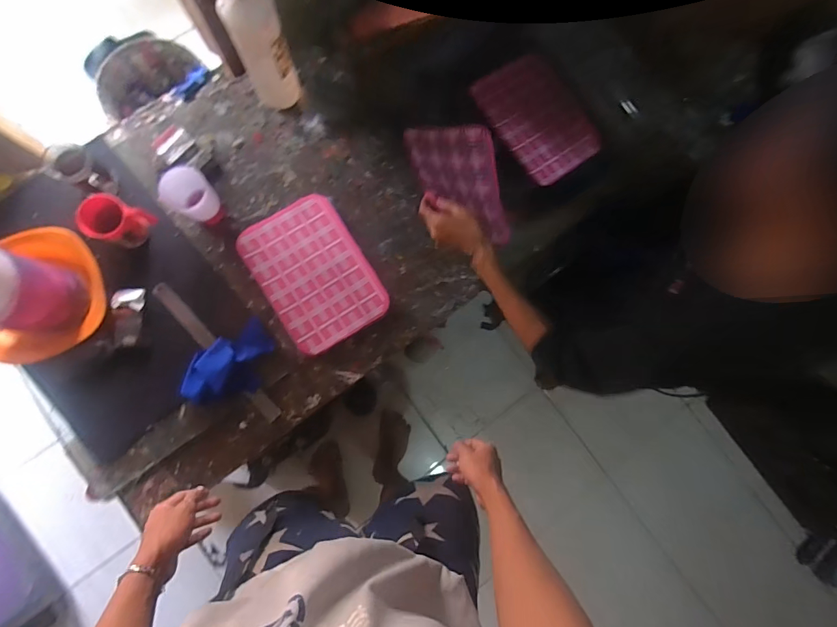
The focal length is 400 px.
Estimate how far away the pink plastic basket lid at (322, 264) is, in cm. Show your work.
Edges: (276, 213), (352, 335)
Actual size ≈ 27.7 cm
Size in pixels = sqrt((352 - 276)^2 + (335 - 213)^2) = 144 px
Depth = focal length * actual size / size in pixels = 400 * 27.7 / 144 = 76.9 cm
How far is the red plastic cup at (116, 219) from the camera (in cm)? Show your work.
Edges: (79, 205), (147, 238)
Actual size ≈ 13.5 cm
Size in pixels = sqrt((147 - 79)^2 + (238 - 205)^2) = 76 px
Depth = focal length * actual size / size in pixels = 400 * 13.5 / 76 = 71.1 cm
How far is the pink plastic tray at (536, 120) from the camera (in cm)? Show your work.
Edges: (500, 67), (571, 171)
Actual size ≈ 28.3 cm
Size in pixels = sqrt((571 - 500)^2 + (171 - 67)^2) = 126 px
Depth = focal length * actual size / size in pixels = 400 * 28.3 / 126 = 89.8 cm
